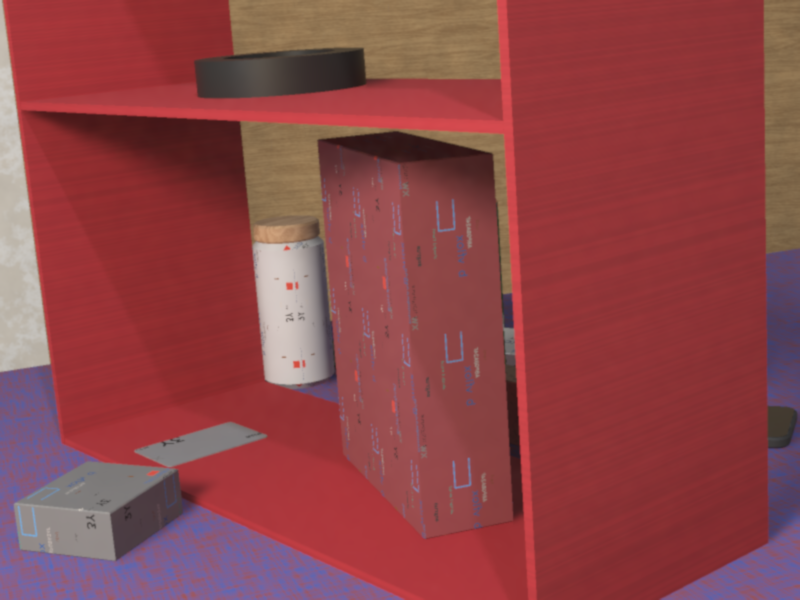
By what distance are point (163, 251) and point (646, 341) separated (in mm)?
513

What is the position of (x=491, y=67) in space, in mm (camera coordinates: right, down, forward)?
(273, -693, 4029)

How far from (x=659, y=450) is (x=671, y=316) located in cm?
7.1

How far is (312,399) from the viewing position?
1107 mm

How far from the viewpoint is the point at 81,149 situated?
3.384 ft

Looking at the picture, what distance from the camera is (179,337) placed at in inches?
43.67

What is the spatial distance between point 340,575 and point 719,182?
309mm

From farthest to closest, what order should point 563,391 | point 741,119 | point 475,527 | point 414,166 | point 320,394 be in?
point 320,394
point 475,527
point 414,166
point 741,119
point 563,391

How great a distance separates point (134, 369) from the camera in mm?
1086

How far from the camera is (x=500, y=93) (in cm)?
76.5

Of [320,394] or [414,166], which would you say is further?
[320,394]

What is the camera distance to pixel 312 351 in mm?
1152

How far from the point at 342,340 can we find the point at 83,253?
244mm

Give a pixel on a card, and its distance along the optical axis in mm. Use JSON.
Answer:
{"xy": [200, 444], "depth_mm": 1012}

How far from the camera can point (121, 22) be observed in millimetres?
1039

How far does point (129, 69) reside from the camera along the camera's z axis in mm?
1049

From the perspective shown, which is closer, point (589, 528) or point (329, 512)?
point (589, 528)

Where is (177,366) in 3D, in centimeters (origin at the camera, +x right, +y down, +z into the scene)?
(-18.3, 5.5, 111.2)
